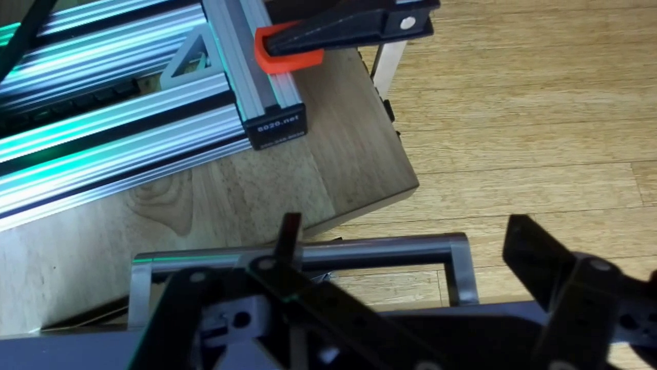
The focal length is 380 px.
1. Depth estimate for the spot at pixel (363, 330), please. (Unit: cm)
Roughly 8.1 centimetres from the viewpoint.
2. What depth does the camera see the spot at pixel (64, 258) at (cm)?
Roughly 23.2 centimetres from the viewpoint.
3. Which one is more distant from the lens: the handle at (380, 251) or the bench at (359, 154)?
My answer is the bench.
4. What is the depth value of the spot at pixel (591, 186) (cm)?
Maybe 107.4 centimetres.
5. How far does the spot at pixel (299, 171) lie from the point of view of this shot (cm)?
I'd say 24.9 centimetres.
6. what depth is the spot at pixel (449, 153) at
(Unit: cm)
The spot at pixel (449, 153) sits about 109.2 centimetres away.
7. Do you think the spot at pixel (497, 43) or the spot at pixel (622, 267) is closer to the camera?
Closer: the spot at pixel (622, 267)
